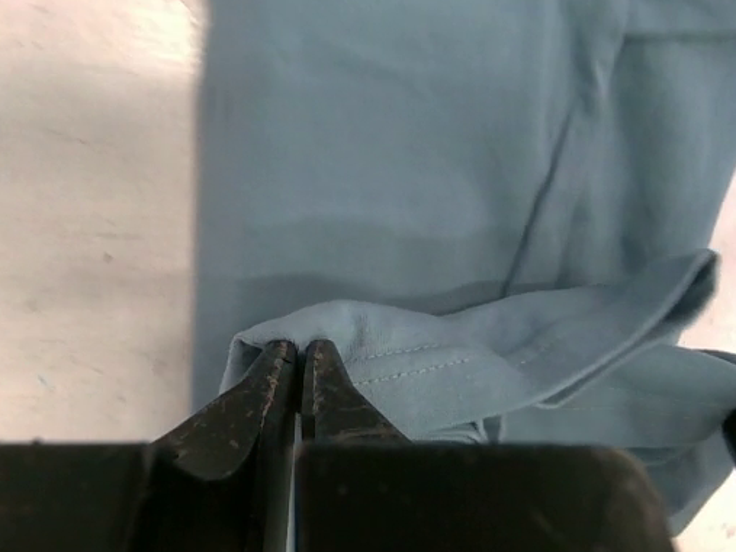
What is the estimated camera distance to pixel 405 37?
0.657 feet

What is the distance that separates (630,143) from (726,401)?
10.3 cm

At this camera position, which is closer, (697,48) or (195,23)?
(195,23)

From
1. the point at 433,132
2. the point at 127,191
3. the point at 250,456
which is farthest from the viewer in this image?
the point at 433,132

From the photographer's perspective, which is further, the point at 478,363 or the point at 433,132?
the point at 433,132

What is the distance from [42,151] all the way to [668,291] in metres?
0.211

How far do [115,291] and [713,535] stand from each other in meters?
0.335

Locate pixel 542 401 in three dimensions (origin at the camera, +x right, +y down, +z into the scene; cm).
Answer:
(5.3, 3.9, 17.9)

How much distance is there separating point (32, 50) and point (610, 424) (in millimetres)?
224

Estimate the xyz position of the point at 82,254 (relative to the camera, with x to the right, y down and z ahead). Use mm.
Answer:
(-99, -7, 191)

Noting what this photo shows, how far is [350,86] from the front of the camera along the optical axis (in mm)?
200

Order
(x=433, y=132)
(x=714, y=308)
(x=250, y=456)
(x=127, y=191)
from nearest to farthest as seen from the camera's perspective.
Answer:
(x=250, y=456)
(x=127, y=191)
(x=433, y=132)
(x=714, y=308)

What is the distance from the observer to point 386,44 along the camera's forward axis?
199mm

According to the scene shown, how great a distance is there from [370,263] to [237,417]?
0.134 m

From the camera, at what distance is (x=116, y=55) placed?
0.582 feet

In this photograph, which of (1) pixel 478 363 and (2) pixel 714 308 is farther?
(2) pixel 714 308

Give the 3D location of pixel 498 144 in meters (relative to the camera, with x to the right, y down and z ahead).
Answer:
(0.048, -0.049, 0.218)

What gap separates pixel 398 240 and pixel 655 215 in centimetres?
10.7

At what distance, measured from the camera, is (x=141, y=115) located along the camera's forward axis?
18.4 cm

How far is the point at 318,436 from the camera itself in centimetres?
8.3

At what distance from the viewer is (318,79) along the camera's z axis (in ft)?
0.645

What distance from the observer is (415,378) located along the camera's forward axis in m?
0.158

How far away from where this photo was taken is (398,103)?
0.678ft
